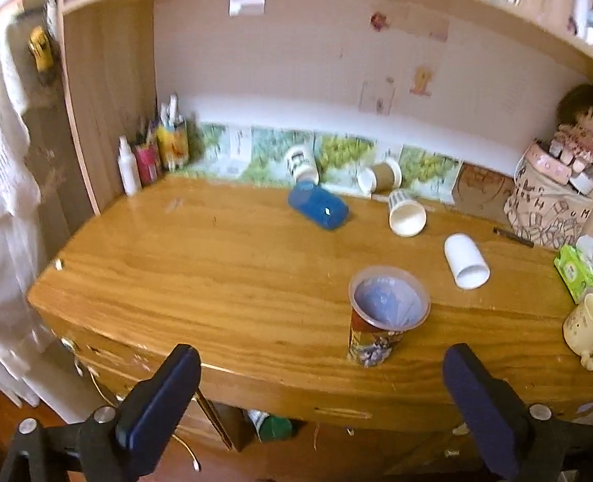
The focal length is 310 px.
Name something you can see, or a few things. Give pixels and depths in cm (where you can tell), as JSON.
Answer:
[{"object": "white cup", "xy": [465, 260], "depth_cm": 45.4}, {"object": "brown paper cup", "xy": [380, 175], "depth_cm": 65.6}, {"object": "desk", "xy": [225, 276], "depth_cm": 47.0}, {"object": "blue cup", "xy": [317, 208], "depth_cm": 55.7}, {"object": "printed cup", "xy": [380, 317]}, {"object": "striped paper cup", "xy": [405, 215], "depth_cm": 56.2}]

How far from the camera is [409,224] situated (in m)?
0.571

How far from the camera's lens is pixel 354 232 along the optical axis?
57.5 cm

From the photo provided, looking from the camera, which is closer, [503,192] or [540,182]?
[540,182]

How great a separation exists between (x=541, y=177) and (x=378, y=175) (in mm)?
376

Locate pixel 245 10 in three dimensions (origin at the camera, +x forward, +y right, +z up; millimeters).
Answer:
(542, -120, 502)

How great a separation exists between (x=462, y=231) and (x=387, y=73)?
0.375 m

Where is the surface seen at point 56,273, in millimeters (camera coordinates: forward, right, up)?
(447, -439, -50)

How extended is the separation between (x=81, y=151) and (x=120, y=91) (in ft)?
0.541

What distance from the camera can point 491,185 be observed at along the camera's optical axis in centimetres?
67.6

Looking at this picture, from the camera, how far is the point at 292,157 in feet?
2.232

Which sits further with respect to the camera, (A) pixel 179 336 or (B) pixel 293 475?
(B) pixel 293 475

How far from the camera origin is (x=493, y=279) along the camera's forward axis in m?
0.493

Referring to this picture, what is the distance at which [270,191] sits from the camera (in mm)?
668

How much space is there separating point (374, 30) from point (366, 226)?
41.5 cm

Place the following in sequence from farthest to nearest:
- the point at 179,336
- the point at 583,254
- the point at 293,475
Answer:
the point at 293,475
the point at 583,254
the point at 179,336

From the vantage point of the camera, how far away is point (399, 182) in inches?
26.60

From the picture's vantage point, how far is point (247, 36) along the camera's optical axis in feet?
1.904
